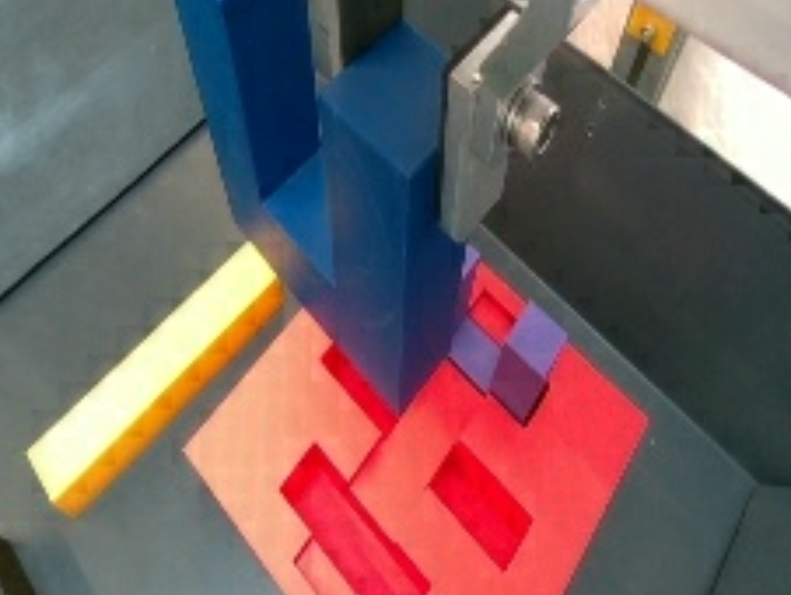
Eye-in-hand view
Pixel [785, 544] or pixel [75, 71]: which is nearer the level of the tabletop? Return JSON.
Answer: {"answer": "pixel [785, 544]"}
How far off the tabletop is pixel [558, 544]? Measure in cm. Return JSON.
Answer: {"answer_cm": 5.5}
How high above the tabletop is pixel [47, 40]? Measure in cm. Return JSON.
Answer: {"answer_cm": 8.7}
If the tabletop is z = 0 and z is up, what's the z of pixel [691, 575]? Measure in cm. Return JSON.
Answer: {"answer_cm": 0.0}
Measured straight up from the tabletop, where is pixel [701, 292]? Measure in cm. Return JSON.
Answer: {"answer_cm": 9.2}
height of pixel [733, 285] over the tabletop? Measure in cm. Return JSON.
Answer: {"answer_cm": 11.1}
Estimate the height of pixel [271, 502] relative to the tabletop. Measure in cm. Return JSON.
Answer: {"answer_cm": 5.4}
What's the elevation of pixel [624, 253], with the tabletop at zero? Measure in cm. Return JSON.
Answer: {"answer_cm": 7.6}
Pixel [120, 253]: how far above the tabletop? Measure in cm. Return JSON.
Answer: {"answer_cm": 0.0}
